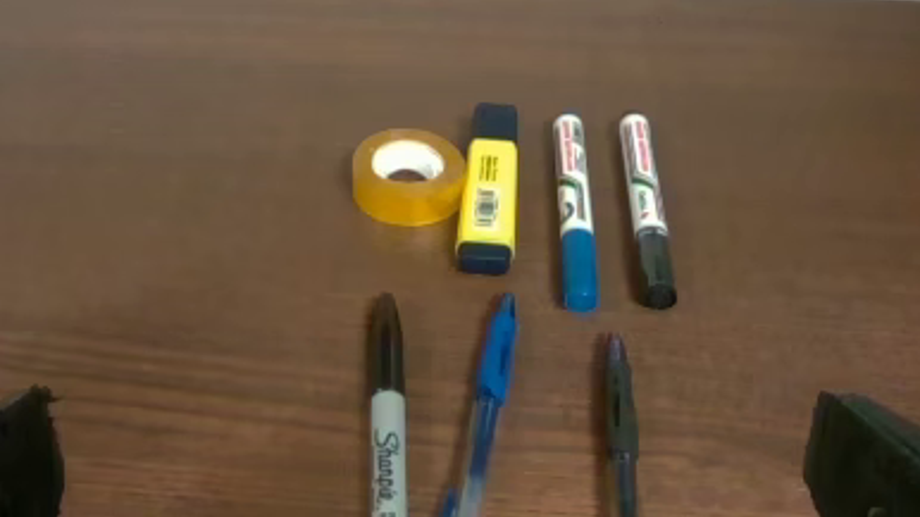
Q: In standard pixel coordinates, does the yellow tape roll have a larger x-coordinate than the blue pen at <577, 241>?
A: no
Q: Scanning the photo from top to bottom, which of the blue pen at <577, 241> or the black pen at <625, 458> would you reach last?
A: the black pen
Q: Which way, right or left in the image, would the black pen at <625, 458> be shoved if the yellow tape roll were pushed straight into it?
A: right
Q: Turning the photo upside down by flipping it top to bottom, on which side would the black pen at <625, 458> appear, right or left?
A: right
